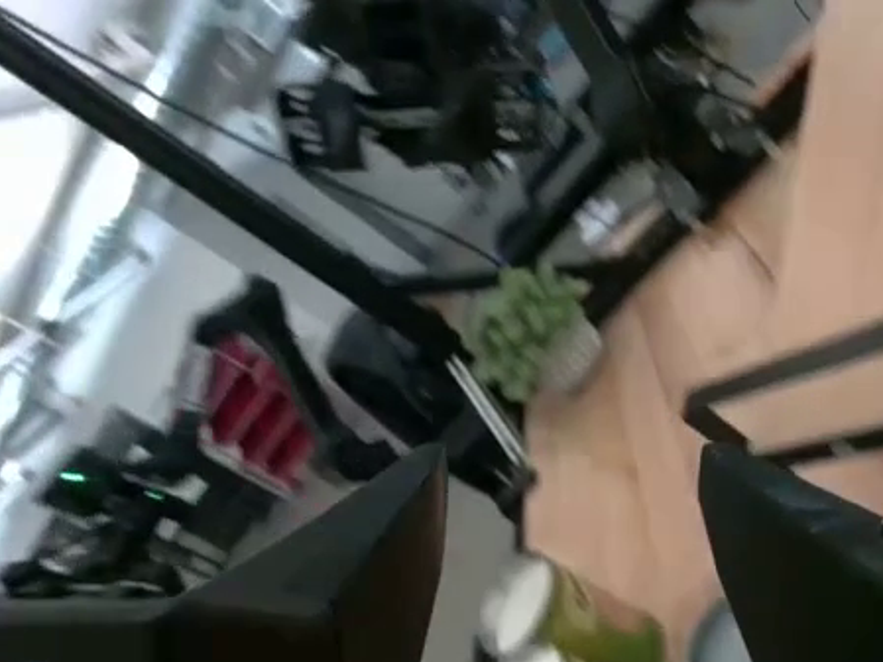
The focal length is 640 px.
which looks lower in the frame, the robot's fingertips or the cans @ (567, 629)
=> The cans @ (567, 629)
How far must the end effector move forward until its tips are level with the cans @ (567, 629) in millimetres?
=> 193 mm
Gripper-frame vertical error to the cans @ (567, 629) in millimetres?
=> Down: 220 mm
